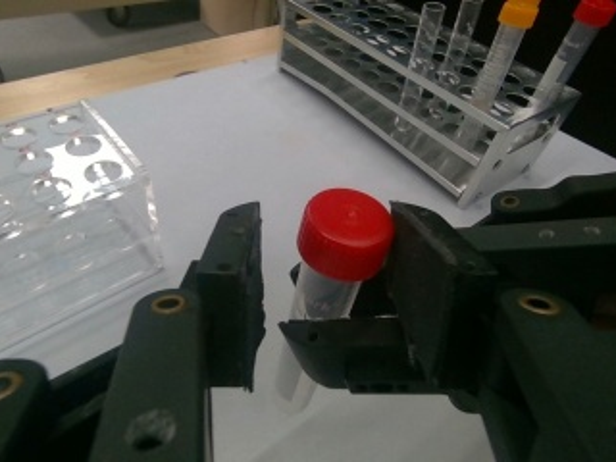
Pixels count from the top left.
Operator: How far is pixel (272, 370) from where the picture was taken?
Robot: 21.5 cm.
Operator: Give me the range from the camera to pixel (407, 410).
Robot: 21.2 cm.
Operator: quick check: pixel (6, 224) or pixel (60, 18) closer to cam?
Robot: Pixel (6, 224).
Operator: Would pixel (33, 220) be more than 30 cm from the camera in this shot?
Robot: No.
